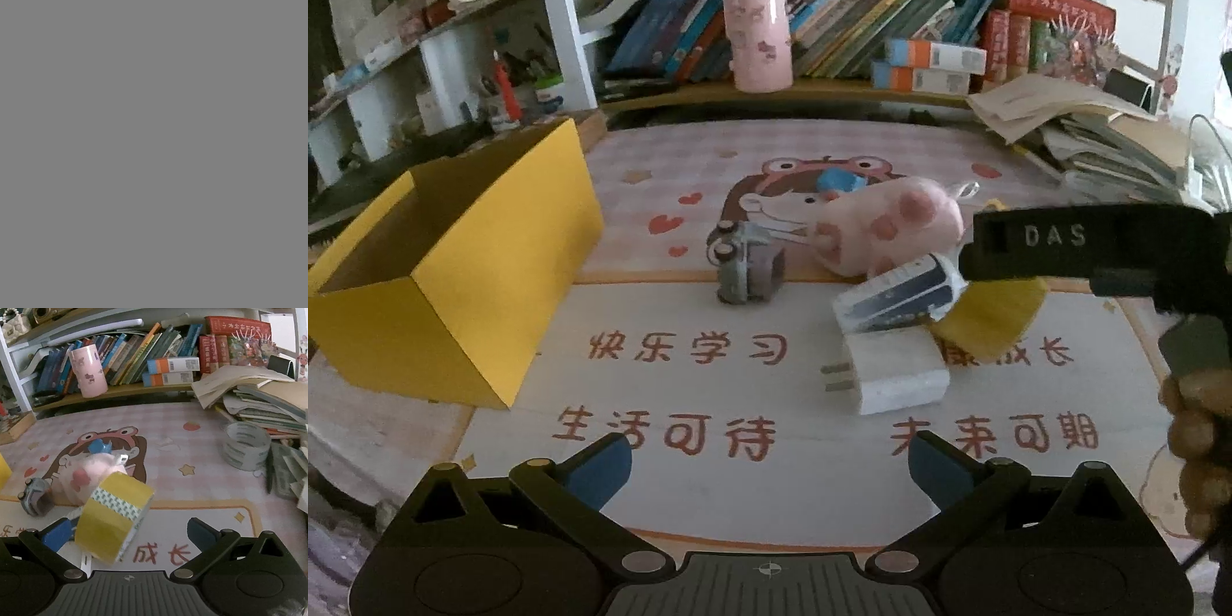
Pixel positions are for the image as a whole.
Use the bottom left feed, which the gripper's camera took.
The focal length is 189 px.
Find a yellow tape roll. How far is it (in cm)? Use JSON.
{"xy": [113, 515], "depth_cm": 14.5}
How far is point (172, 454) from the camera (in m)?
0.316
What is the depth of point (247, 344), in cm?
33.3
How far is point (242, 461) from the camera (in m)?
0.245
